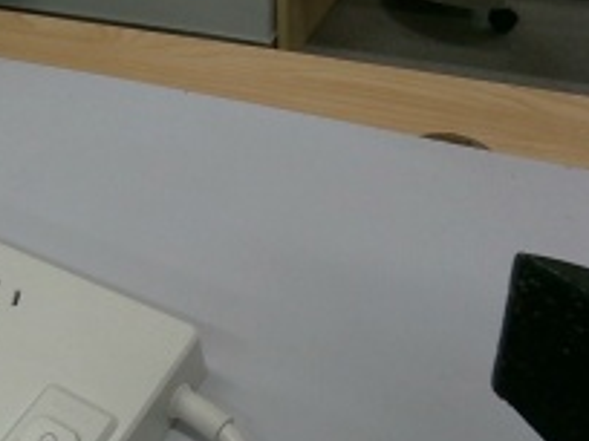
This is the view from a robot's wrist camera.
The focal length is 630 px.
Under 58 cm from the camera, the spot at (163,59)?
yes

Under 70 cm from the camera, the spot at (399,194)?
yes

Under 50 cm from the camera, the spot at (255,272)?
yes

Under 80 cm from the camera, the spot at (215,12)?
no

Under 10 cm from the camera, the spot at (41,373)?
no

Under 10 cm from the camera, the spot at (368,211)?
no

